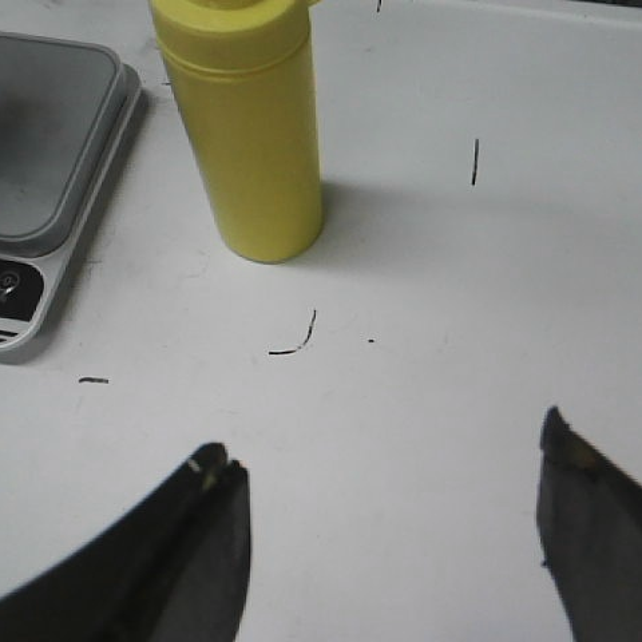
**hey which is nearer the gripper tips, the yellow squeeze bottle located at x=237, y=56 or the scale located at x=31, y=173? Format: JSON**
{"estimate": "yellow squeeze bottle"}

